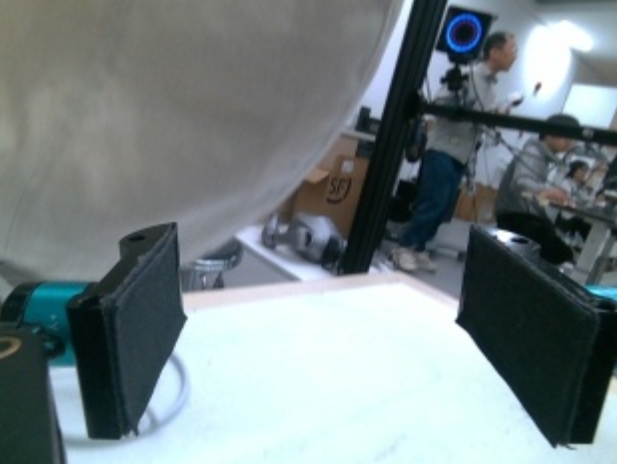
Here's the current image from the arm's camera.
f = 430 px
Find the depth of the white mat at (336, 391). Give it in inches.
Seen from the camera, the white mat at (336, 391) lies at a depth of 15.7 in.

Compute the depth of the point at (262, 265) in camera coordinates. Give it in inches.
In this image, the depth of the point at (262, 265) is roughly 102.2 in.

Which is at a greater distance from the camera, the point at (282, 265) or the point at (354, 413)?
Between the point at (282, 265) and the point at (354, 413), the object deeper in the scene is the point at (282, 265).

Who's closer to the camera, the point at (206, 361) or the point at (110, 347)?
The point at (206, 361) and the point at (110, 347) differ in depth, and the closer of them is the point at (110, 347).

How far does the camera sit from the point at (196, 383) in inches?
Along the camera's viewing axis, the point at (196, 383) is 14.0 in out.

From this vantage point, how far off is the point at (100, 309) in inches?
The distance between the lens and the point at (100, 309) is 2.5 in.

